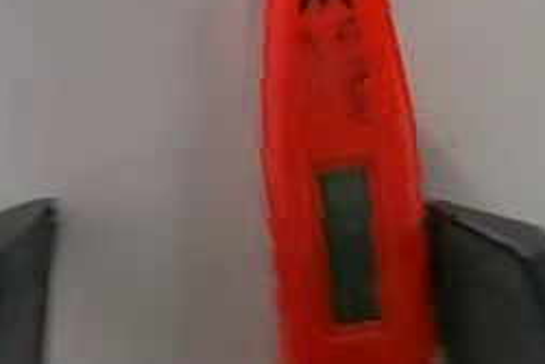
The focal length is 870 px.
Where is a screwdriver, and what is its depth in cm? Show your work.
Position in the image: (358, 336)
Edge pixels: (262, 163), (414, 148)
Span in the image = √((414 - 262)² + (163 - 148)²) = 153 px
Actual span ≈ 1.6 cm
Depth = focal length · actual span / span in the image = 870 · 1.6 / 153 = 9.1 cm
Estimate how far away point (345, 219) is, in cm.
9.2
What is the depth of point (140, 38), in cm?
9.8
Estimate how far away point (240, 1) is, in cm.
9.7
